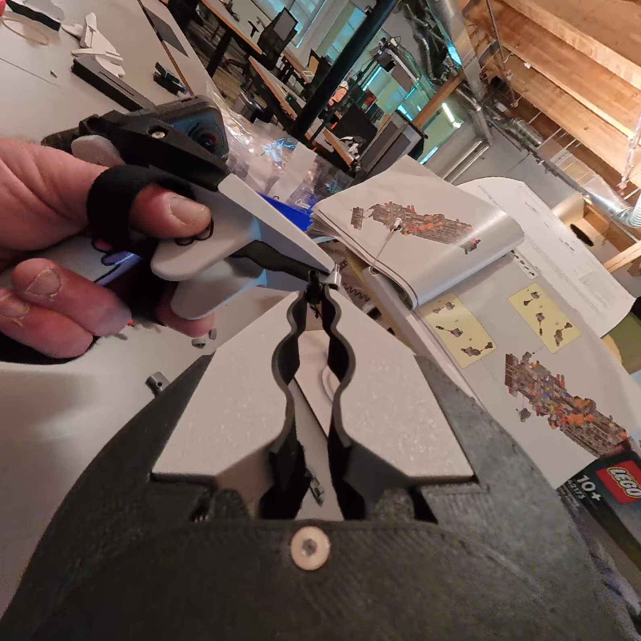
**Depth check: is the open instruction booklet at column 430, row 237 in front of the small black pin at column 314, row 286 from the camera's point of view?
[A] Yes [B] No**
B

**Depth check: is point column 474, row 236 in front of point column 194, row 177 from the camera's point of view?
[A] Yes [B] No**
B

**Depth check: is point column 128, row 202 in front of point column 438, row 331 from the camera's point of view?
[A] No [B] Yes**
B

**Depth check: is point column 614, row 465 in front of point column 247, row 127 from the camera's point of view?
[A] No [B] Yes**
B

